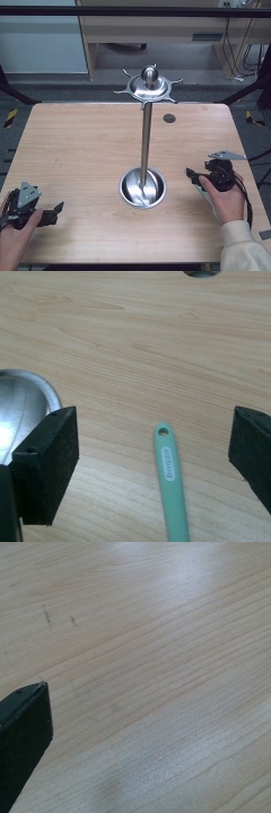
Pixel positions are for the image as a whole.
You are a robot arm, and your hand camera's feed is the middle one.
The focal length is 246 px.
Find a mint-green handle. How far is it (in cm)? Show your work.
Pixel: (173, 483)
Edge pixels: (160, 484), (182, 480)
Size in the image = √((182 − 160)² + (484 − 480)²) = 22 px
True size ≈ 1.5 cm
Depth = focal length × true size / size in the image = 246 × 1.5 / 22 = 16.8 cm
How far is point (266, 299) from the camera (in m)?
0.256
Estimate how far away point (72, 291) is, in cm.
31.4
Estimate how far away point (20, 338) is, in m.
0.273
